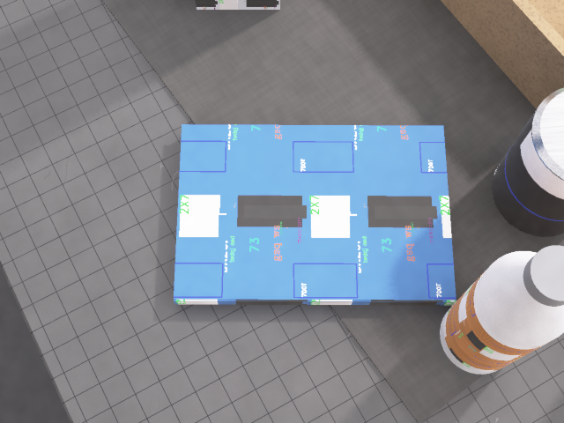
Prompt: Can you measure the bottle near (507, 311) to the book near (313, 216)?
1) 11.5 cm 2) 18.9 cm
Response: 2

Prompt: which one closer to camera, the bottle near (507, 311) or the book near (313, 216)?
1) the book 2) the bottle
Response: 2

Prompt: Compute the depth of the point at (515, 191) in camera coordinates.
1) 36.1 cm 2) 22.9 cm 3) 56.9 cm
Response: 3

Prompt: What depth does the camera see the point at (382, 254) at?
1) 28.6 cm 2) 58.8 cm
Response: 2

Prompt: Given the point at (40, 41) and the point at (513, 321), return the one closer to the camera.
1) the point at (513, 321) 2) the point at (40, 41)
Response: 1

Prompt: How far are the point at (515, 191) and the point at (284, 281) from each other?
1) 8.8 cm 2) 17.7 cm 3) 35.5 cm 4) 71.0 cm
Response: 2

